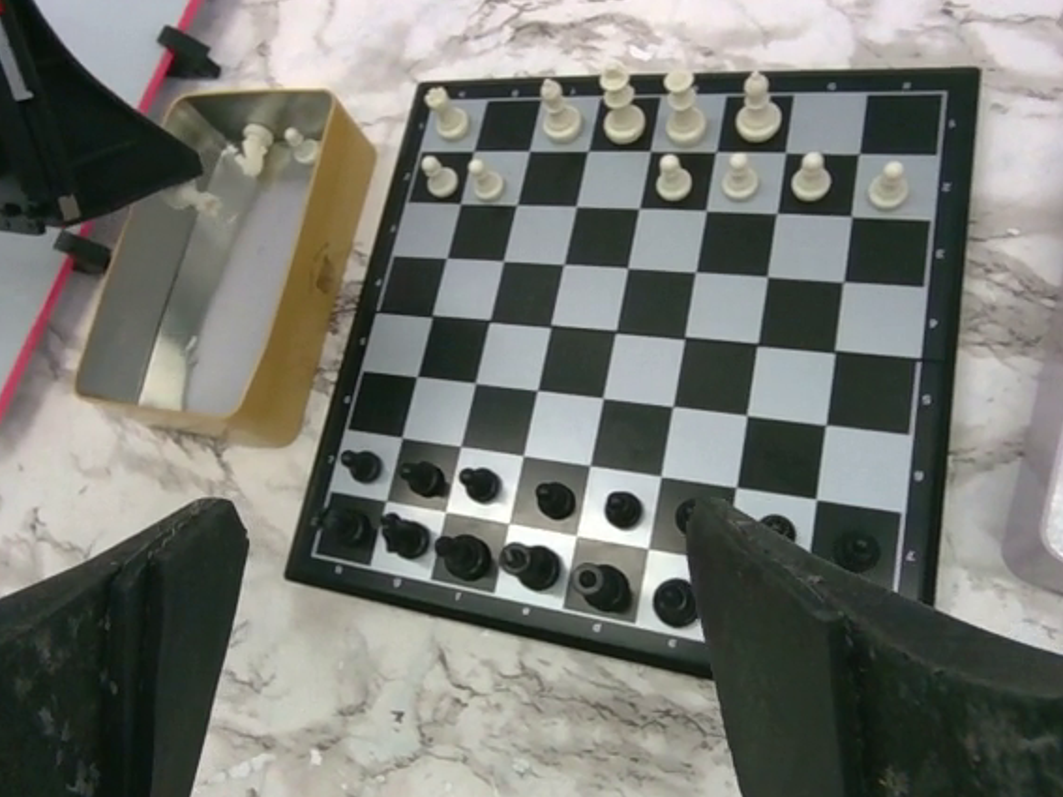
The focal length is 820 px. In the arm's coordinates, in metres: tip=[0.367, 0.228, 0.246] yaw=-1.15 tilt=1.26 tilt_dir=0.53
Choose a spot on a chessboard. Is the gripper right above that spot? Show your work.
Chessboard: pixel (653, 334)
Going straight down, the gripper lands at: (639, 633)
Error right in the image ~ 0.016 m
Error up in the image ~ 0.132 m
Image right, in the arm's axes = (cos(yaw), sin(yaw)) = (cos(-1.15), sin(-1.15)) = (0.408, -0.913)
Image up, in the arm's axes = (-sin(yaw), cos(yaw)) = (0.913, 0.408)
Move = error right * image right + error up * image up = 0.016 * (0.408, -0.913) + 0.132 * (0.913, 0.408) = (0.127, 0.039) m
Goal = tip + move = (0.367, 0.228) + (0.127, 0.039) = (0.494, 0.267) m
Distance to move = sqrt(0.127**2 + 0.039**2) = 0.133 m
Lined up (within 0.02 m)? 0.133 >= 0.02, so no
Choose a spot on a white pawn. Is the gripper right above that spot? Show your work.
White pawn: pixel (808, 182)
Going straight down, the gripper lands at: (639, 633)
Error right in the image ~ 0.091 m
Error up in the image ~ 0.189 m
Image right, in the arm's axes = (cos(yaw), sin(yaw)) = (cos(-1.15), sin(-1.15)) = (0.408, -0.913)
Image up, in the arm's axes = (-sin(yaw), cos(yaw)) = (0.913, 0.408)
Move = error right * image right + error up * image up = 0.091 * (0.408, -0.913) + 0.189 * (0.913, 0.408) = (0.210, -0.006) m
Goal = tip + move = (0.367, 0.228) + (0.210, -0.006) = (0.577, 0.222) m
Distance to move = sqrt(0.210**2 + (-0.006)**2) = 0.210 m
Lined up (within 0.02 m)? 0.210 >= 0.02, so no
